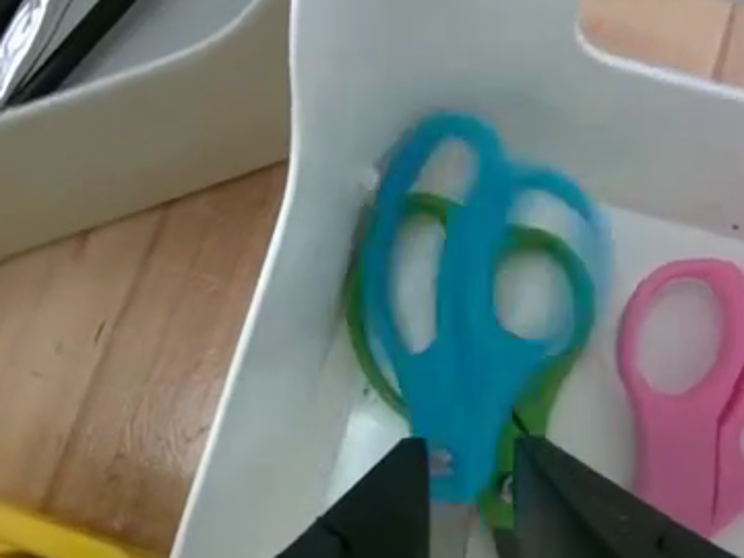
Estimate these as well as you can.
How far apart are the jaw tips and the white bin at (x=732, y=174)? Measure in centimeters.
around 8.4 centimeters
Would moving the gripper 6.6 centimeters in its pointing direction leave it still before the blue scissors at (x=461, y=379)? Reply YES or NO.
NO
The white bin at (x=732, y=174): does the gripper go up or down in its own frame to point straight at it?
up
